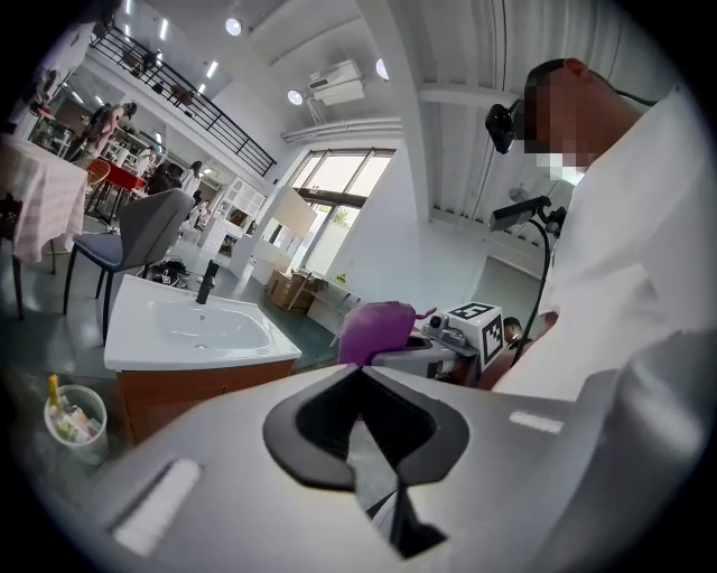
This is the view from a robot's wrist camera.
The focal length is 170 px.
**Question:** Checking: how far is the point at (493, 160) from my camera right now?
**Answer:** 1.33 m

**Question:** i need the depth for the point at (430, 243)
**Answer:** 2.74 m

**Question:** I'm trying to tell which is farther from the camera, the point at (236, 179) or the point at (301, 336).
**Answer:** the point at (236, 179)

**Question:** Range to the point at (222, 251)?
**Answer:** 3.96 m

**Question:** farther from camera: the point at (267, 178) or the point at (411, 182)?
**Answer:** the point at (267, 178)

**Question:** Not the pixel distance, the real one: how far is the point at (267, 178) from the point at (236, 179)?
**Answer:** 2.48 m

